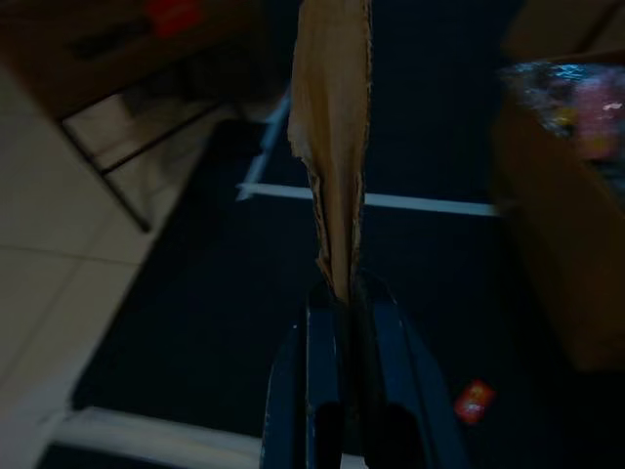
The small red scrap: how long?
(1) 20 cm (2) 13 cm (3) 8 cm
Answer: 3
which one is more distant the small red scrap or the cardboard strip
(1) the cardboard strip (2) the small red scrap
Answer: 2
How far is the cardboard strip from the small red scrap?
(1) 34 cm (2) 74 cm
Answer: 2
